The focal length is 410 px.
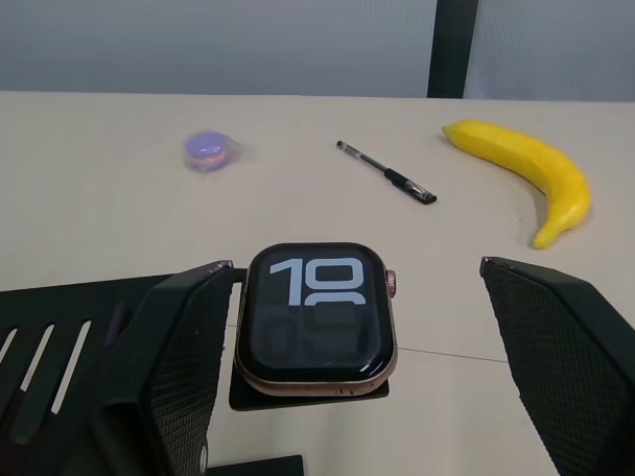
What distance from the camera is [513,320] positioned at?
0.306 feet

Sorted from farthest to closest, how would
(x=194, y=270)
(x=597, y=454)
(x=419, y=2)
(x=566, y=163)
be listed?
(x=419, y=2) → (x=566, y=163) → (x=194, y=270) → (x=597, y=454)

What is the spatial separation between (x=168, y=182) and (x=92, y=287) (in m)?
0.371

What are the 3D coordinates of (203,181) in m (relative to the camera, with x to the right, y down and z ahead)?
(-0.128, -0.064, 0.460)

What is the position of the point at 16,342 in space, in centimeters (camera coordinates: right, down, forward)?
(-7.8, 2.7, 10.6)

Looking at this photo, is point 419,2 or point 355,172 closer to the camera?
point 355,172

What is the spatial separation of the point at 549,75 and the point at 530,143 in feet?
1.060

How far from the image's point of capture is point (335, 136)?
51.2cm

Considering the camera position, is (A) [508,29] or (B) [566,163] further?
(A) [508,29]

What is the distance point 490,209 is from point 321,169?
0.594ft

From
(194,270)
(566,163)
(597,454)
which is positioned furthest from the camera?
(566,163)

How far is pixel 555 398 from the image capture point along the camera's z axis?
75mm

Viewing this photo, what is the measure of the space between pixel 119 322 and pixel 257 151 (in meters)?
0.413

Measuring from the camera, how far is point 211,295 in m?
0.092

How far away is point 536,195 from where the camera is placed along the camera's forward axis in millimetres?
399

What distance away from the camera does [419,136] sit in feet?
1.634

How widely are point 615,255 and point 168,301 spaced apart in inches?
14.91

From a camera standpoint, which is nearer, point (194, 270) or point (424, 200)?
point (194, 270)

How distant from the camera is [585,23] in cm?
58.5

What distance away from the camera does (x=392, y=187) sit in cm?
42.7

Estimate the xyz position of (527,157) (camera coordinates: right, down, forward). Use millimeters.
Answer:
(207, -80, 401)

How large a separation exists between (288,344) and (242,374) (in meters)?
0.011

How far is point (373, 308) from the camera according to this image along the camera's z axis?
0.094m
